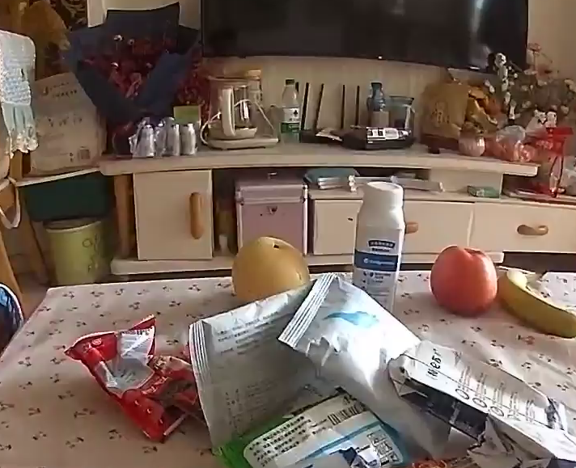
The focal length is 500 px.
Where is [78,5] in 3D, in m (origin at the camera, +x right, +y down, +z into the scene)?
(-0.716, -0.863, 1.541)

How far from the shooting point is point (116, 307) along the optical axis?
0.531 metres

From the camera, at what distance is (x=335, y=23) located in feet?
5.402

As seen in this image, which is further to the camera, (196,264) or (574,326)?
(196,264)

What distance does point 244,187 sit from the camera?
4.938ft

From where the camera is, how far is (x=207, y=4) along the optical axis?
5.136 feet

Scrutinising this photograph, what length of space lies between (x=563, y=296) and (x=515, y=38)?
4.980ft

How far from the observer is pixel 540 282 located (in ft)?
1.984

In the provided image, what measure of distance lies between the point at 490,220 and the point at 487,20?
2.577 feet

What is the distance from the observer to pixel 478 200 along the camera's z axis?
1611mm

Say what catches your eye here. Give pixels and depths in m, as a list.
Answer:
- red apple [464,279]: 0.507 m
- white bottle [378,245]: 0.496 m
- grey-white carton [471,386]: 0.322 m
- green-and-white packet [309,435]: 0.292 m
- banana [540,301]: 0.494 m
- red wrapper [139,378]: 0.375 m

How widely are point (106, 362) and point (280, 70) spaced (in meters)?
1.511

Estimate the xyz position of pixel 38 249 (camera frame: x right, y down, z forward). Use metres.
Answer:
(-0.885, 0.020, 1.619)

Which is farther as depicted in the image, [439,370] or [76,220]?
[76,220]

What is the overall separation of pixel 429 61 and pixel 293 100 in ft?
1.758

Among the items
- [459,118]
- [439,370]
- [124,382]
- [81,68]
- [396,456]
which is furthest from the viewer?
[459,118]

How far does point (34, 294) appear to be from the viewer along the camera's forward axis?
1.571 metres

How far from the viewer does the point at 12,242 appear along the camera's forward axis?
1.605 m
